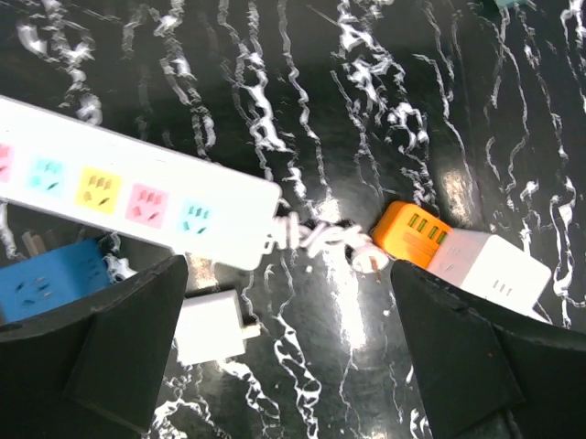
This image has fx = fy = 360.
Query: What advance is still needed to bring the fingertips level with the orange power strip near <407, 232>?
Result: About 11.7 cm, forward only.
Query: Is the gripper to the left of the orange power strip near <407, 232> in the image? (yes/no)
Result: yes
